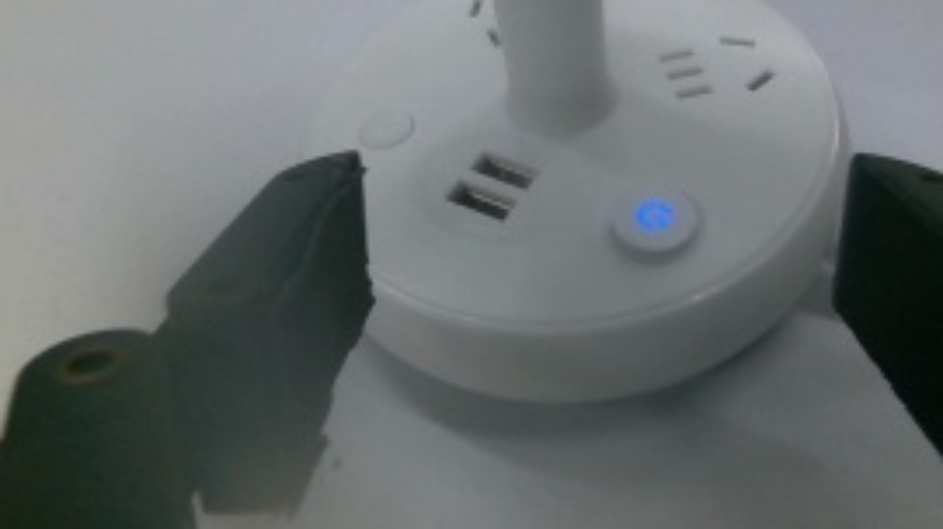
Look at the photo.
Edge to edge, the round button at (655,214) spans 15 mm.
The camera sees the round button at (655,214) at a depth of 134 mm.
